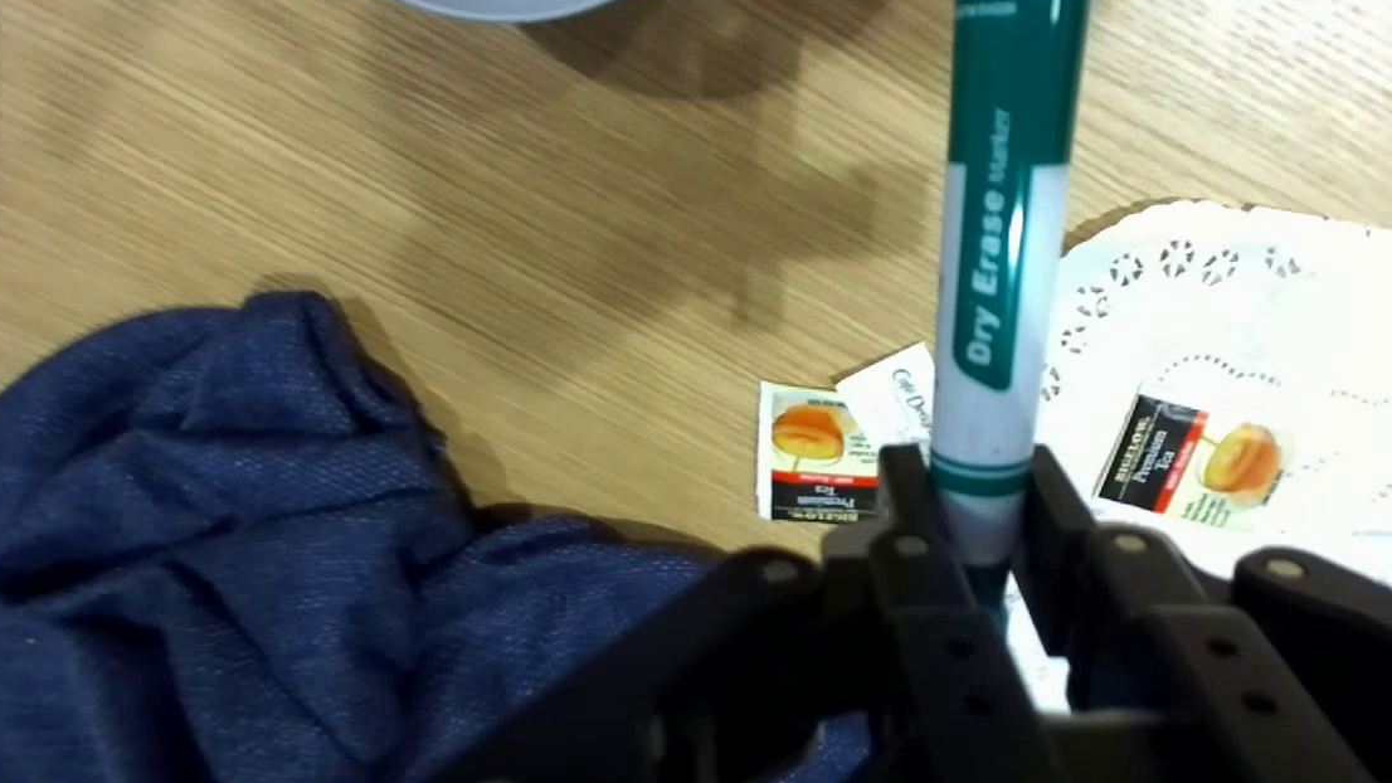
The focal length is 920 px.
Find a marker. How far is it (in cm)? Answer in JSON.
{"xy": [1008, 202], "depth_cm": 13.0}
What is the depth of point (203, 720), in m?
0.342
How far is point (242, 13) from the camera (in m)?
0.333
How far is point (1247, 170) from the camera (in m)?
0.308
